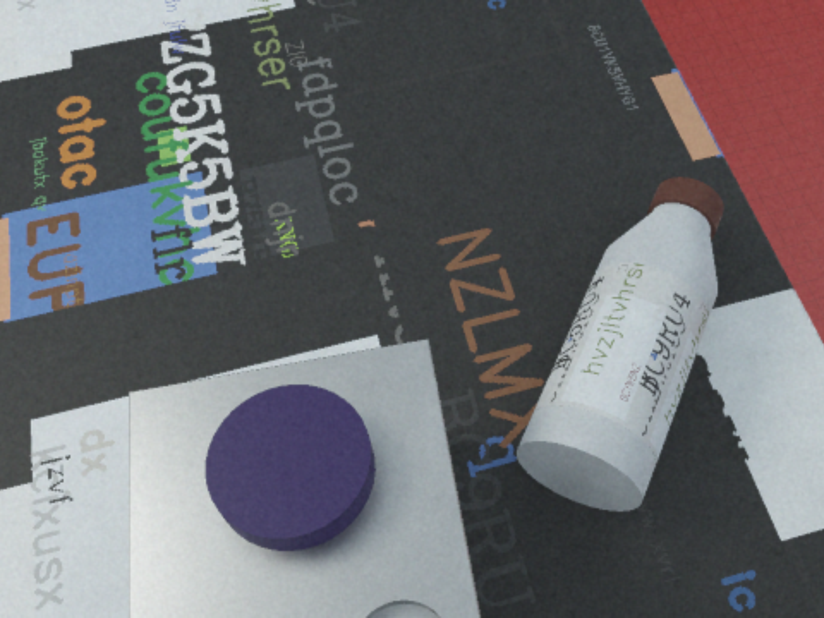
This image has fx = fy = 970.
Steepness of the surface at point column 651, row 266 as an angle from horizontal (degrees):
5 degrees
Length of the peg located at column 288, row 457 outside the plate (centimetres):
1cm
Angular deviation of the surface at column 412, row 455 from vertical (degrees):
90 degrees
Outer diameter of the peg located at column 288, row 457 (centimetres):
5cm
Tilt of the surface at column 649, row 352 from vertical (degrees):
68 degrees
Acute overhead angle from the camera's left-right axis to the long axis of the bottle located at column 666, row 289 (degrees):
64 degrees
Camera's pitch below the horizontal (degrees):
58 degrees
